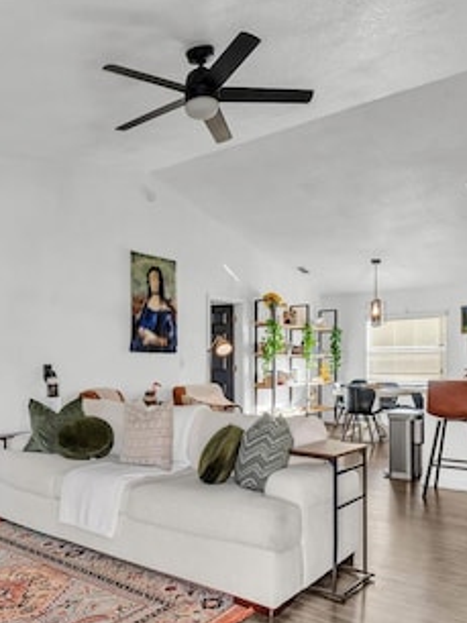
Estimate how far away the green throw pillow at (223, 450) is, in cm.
335.0
